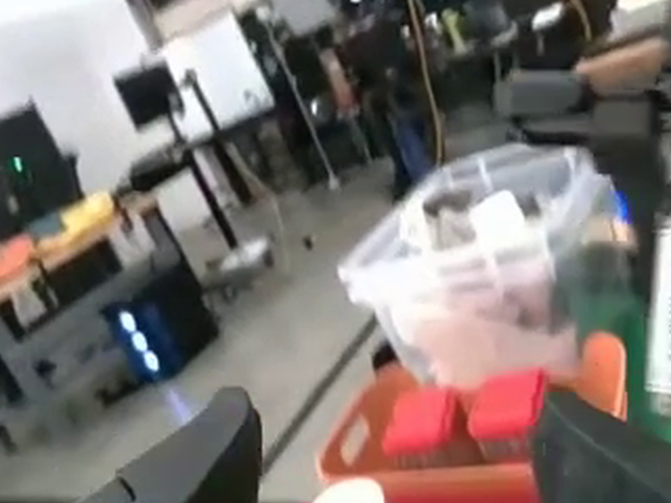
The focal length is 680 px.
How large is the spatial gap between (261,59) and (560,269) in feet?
16.39

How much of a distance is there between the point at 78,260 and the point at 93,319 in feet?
1.23

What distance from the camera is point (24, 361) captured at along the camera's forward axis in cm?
338.1

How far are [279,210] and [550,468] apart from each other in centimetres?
597.2

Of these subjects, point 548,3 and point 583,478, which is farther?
point 548,3

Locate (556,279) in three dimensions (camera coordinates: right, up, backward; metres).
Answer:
(0.156, -0.021, -0.480)

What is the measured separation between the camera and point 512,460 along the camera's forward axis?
0.42m

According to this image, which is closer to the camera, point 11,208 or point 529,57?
point 11,208

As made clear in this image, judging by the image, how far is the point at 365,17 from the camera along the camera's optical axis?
4866 mm

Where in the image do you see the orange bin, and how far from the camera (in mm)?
[441, 480], 400 mm

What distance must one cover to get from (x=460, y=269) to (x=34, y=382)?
3.39m

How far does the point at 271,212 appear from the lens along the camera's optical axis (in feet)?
19.66

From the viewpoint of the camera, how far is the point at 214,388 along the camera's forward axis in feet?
10.84

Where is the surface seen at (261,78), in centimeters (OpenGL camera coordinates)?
(-55.4, 127.3, -515.1)

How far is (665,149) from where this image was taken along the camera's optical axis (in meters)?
0.27

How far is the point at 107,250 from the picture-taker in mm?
3979

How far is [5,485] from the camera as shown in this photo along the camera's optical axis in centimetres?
325.2

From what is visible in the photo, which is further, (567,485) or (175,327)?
(175,327)
